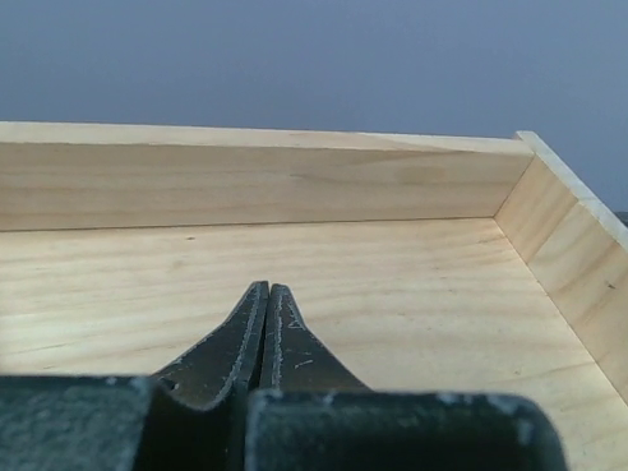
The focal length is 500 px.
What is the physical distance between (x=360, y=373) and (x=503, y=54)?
325 mm

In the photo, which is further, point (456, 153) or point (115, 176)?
point (456, 153)

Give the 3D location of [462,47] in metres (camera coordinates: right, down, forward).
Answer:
(0.122, -0.155, 0.415)

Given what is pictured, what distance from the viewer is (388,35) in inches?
15.70

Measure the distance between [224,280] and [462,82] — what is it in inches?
11.92

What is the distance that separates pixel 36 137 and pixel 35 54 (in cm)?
20.3

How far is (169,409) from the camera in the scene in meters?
0.040

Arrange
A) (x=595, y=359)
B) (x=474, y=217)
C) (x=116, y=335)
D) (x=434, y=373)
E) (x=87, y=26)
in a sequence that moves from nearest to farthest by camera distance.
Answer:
(x=116, y=335)
(x=434, y=373)
(x=595, y=359)
(x=474, y=217)
(x=87, y=26)

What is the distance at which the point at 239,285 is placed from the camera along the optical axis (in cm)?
23.4

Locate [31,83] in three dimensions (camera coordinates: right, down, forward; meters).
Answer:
(-0.213, -0.114, 0.364)

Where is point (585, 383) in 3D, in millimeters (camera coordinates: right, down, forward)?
(130, 71, 244)

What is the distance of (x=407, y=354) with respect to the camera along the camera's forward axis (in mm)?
230

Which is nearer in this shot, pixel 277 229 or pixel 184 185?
pixel 184 185

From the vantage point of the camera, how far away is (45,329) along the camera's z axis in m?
0.194

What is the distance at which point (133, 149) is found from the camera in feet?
0.687

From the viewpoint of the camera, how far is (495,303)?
0.878 ft

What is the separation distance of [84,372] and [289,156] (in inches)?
5.02

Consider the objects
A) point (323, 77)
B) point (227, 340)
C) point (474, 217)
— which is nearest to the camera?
point (227, 340)

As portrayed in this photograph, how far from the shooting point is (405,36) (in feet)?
1.316

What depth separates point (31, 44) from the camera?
13.65 inches

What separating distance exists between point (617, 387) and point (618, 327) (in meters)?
0.029

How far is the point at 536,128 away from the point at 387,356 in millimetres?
337

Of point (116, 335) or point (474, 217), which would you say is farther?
point (474, 217)
